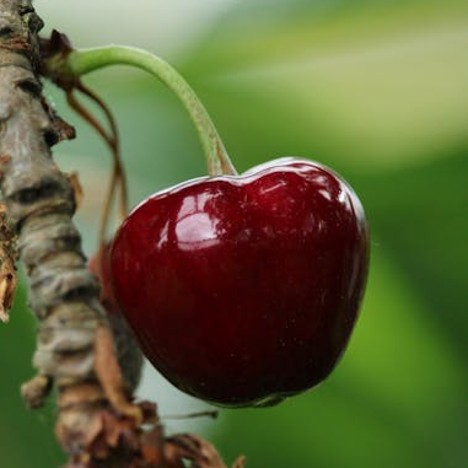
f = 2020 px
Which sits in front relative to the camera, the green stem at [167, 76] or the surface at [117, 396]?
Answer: The surface at [117, 396]
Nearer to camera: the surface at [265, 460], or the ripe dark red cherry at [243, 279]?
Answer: The ripe dark red cherry at [243, 279]
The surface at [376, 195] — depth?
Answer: 33.6 cm
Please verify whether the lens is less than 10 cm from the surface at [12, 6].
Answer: No
